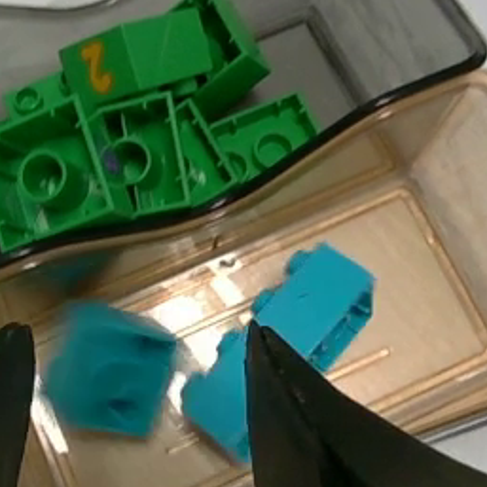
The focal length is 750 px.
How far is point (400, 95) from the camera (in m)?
0.190
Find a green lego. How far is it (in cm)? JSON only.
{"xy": [141, 55], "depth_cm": 20.8}
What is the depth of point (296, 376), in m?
0.114
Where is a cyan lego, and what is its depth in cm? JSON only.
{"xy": [107, 378], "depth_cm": 22.2}
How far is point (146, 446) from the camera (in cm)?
23.5
